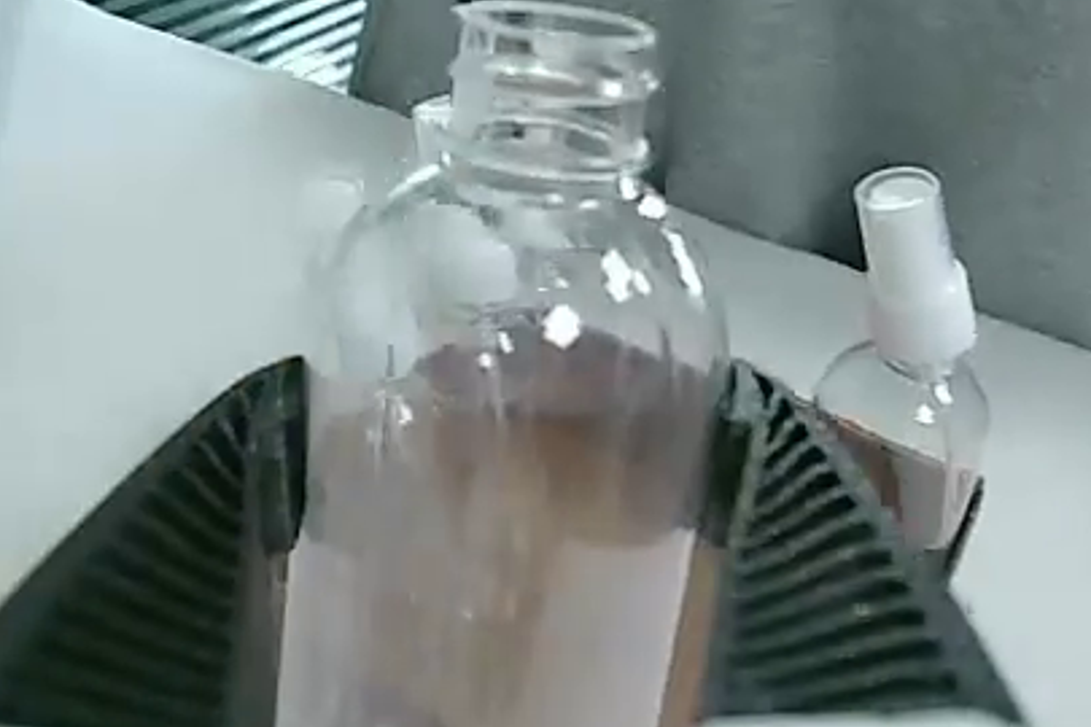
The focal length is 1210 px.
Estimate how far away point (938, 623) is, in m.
0.089
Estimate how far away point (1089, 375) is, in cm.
49.9
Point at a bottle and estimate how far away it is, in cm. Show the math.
Pixel: (521, 367)
Opposite edges: (314, 415), (705, 461)
Size in pixels = sqrt((705 - 314)^2 + (461 - 415)^2) = 394 px
Actual size: about 4.2 cm
Distance from the camera = focal length * actual size / size in pixels = 1210 * 4.2 / 394 = 12.9 cm
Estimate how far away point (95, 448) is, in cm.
40.7
